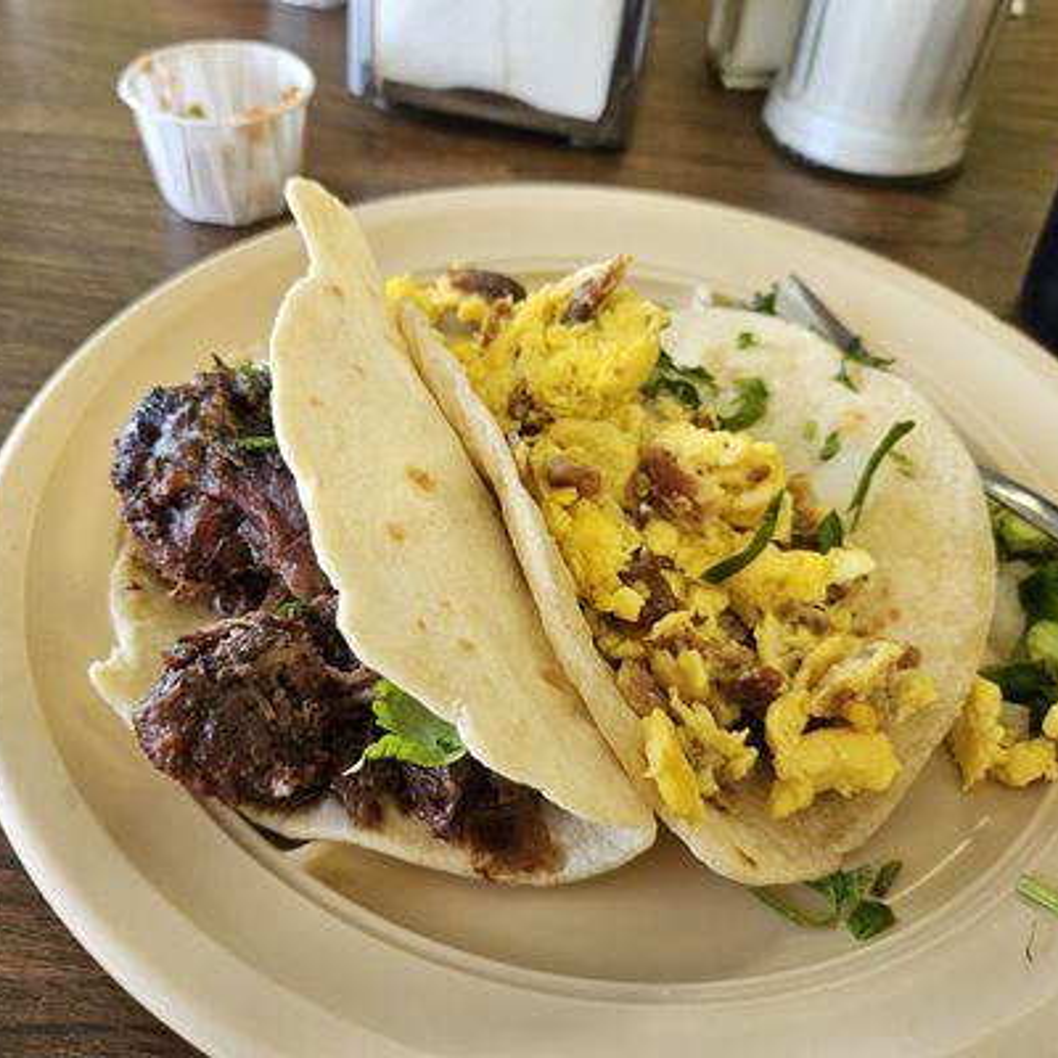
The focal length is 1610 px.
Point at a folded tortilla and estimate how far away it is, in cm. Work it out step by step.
Location: (403, 577)
Opposite edges: (292, 186), (546, 884)
Apparent size = √((546 - 292)² + (884 - 186)²) = 743 px
True size ≈ 12.3 cm
Distance = focal length · true size / apparent size = 1610 · 12.3 / 743 = 26.7 cm
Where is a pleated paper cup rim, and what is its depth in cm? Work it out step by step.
Location: (231, 120)
Opposite edges: (117, 85), (316, 85)
Apparent size = 316 - 117 = 199 px
True size ≈ 5.0 cm
Distance = focal length · true size / apparent size = 1610 · 5.0 / 199 = 40.5 cm
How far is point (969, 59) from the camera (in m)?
0.417
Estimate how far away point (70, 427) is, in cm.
31.3
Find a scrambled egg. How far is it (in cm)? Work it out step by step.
Location: (665, 548)
Opposite edges: (453, 273), (850, 792)
Apparent size = √((850 - 453)² + (792 - 273)²) = 653 px
True size ≈ 11.9 cm
Distance = focal length · true size / apparent size = 1610 · 11.9 / 653 = 29.3 cm
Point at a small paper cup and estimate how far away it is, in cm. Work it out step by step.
Location: (220, 125)
Opposite edges: (178, 46), (268, 215)
Apparent size = √((268 - 178)² + (215 - 46)²) = 191 px
True size ≈ 4.8 cm
Distance = focal length · true size / apparent size = 1610 · 4.8 / 191 = 40.5 cm
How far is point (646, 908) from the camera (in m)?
0.265
